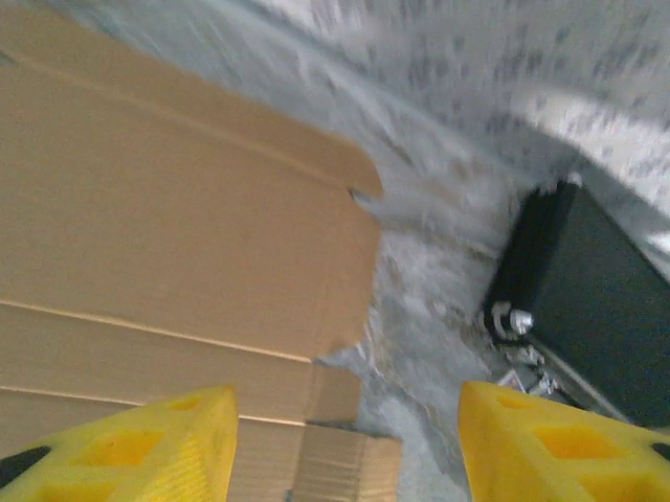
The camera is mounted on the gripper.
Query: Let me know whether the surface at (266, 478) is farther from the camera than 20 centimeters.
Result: Yes.
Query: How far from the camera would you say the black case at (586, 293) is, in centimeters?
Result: That's 43.8 centimeters.
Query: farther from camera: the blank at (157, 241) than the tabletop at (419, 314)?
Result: No.
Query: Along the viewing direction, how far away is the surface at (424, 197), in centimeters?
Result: About 44.1 centimeters.
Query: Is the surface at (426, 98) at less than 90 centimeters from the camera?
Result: Yes.
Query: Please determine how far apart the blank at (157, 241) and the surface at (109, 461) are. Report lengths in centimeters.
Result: ~26.7 centimeters
